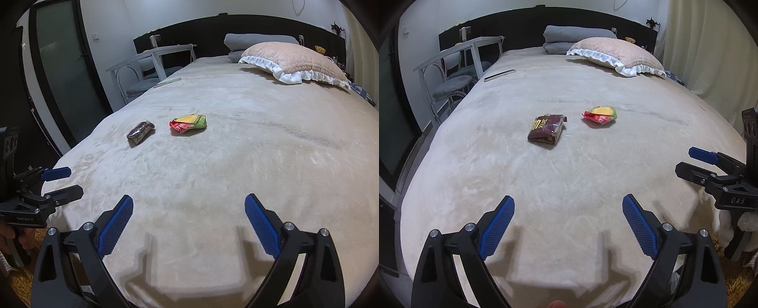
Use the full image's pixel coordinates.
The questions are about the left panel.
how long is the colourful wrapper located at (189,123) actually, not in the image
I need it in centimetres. About 6.8 cm
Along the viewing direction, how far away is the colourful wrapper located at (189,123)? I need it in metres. About 0.263 m
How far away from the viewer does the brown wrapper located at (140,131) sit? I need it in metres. About 0.285 m
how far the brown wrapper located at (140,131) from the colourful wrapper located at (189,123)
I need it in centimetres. About 10.2 cm
